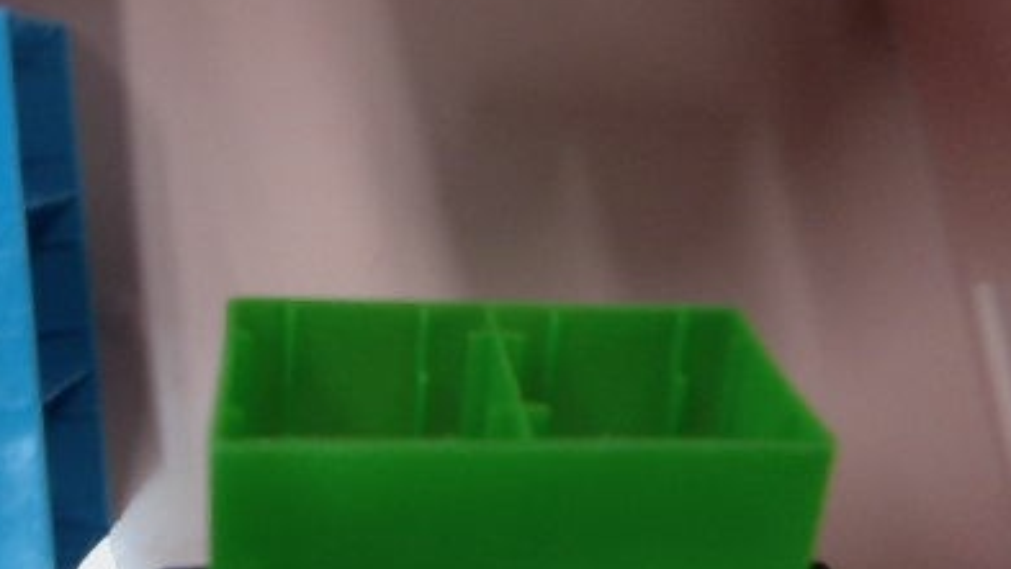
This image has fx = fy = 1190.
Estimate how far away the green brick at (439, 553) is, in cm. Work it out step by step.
Physical size ≈ 6.5 cm
Endpoints: (212, 549), (812, 561)
Apparent size = √((812 - 212)² + (561 - 549)²) = 600 px
Depth = focal length × physical size / apparent size = 1190 × 6.5 / 600 = 12.9 cm
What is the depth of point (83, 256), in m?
0.215
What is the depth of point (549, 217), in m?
0.225
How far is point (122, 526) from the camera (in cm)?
23.1
